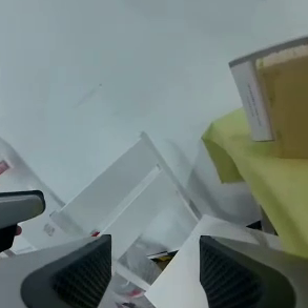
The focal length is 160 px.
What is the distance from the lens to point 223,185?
0.690m

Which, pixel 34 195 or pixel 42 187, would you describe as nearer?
pixel 34 195

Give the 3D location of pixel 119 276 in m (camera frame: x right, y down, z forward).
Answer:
(-0.165, 0.576, 0.624)

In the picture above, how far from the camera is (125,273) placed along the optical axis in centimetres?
42.0

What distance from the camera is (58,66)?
1.672ft

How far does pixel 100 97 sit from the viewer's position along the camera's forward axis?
1.828 feet

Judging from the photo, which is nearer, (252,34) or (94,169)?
(252,34)

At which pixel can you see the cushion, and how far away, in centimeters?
[185,303], 36.9 centimeters

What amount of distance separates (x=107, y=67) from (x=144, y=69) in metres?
0.130

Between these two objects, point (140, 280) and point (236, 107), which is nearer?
point (140, 280)

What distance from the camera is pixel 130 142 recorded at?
0.627 m

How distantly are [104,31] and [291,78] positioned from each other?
1.822ft

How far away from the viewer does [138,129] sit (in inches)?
23.78

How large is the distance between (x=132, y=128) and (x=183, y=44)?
13.63 inches

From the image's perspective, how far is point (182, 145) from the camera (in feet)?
2.043

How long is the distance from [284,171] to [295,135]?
6.1cm

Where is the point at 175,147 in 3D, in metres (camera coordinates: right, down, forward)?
(0.084, -0.025, 0.628)

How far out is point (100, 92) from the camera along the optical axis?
0.549m
